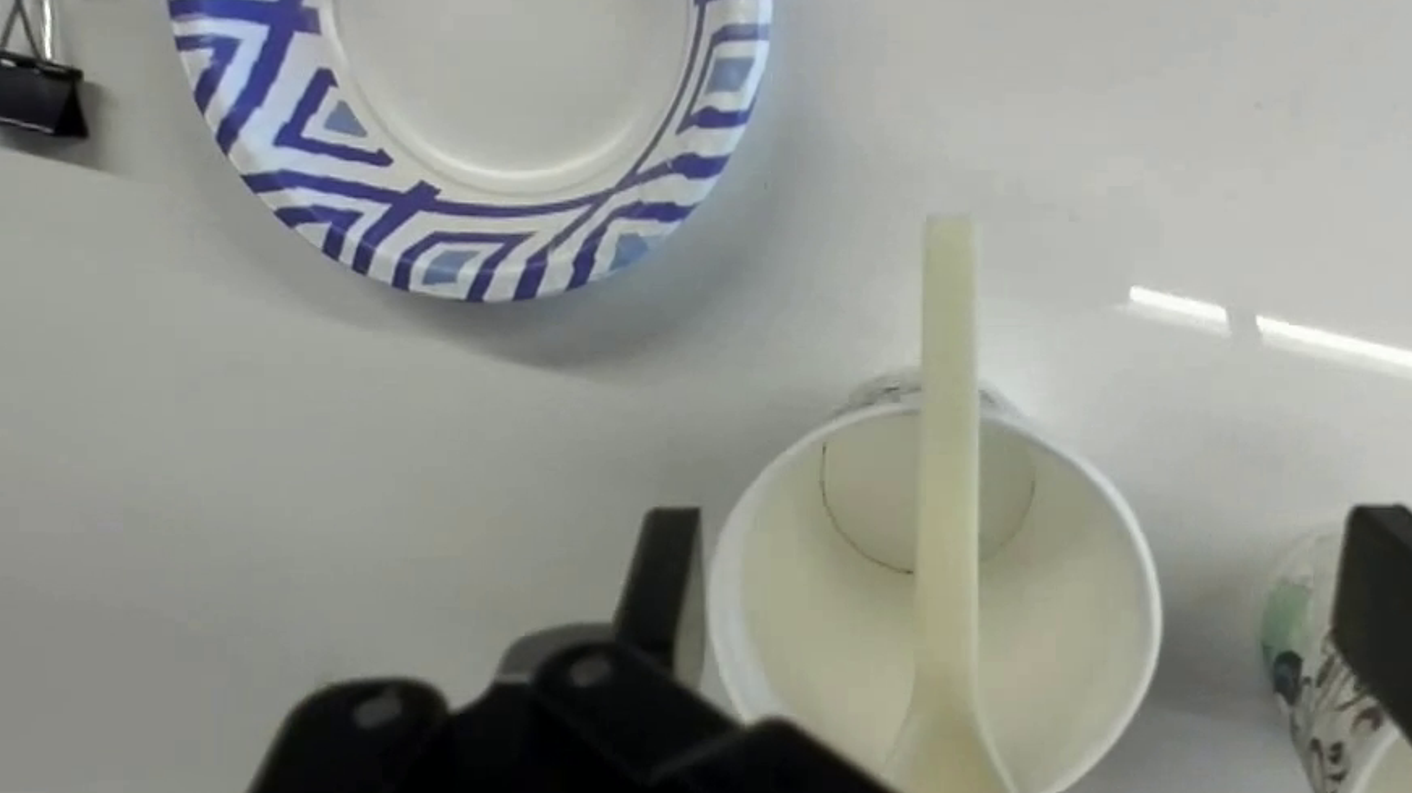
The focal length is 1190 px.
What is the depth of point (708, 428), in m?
0.34
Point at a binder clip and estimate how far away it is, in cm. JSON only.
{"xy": [15, 91], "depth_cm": 32.7}
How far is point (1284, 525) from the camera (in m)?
0.34
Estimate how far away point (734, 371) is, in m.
0.34
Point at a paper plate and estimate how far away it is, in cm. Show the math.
Pixel: (716, 50)
Edge pixels: (177, 56), (768, 56)
Size in pixels = 768 - 177 = 591 px
True size ≈ 14.7 cm
Distance from the camera = focal length * true size / size in pixels = 1190 * 14.7 / 591 = 29.6 cm
